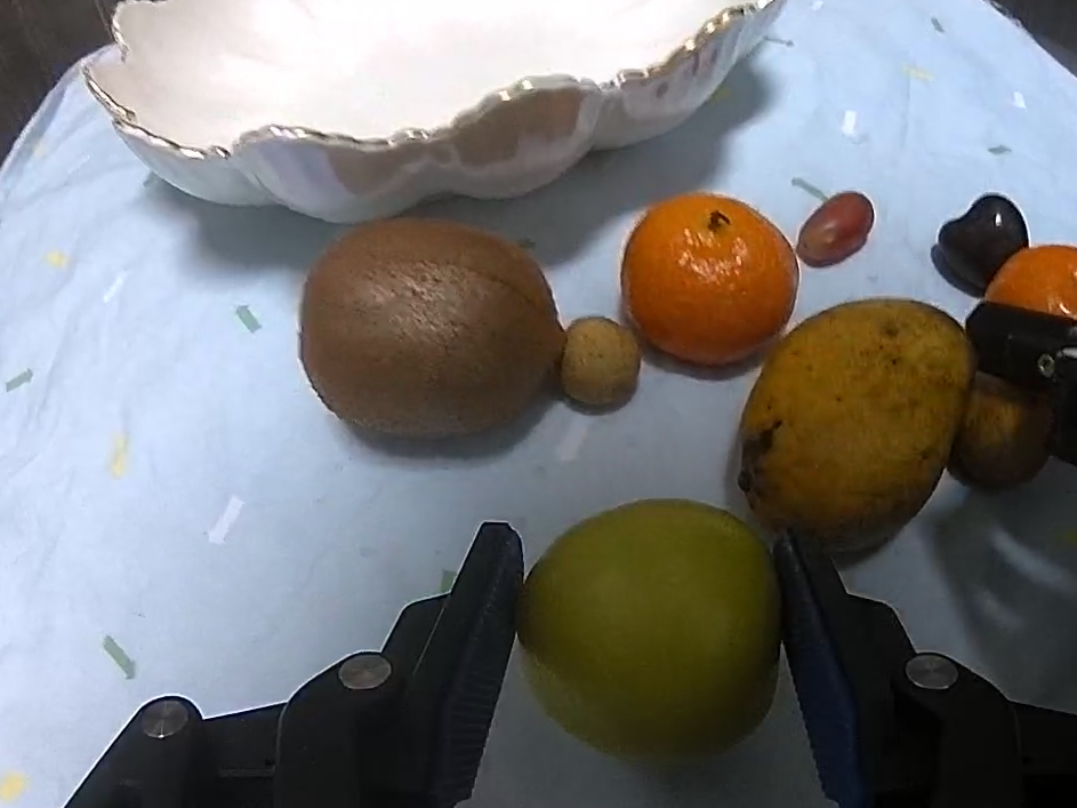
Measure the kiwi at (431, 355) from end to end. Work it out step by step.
Actual size: about 5.0 cm
Edges: (431, 220), (431, 437)
Apparent size = 437 - 220 = 217 px
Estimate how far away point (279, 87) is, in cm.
26.7
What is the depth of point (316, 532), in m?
0.16
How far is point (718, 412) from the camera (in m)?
0.18
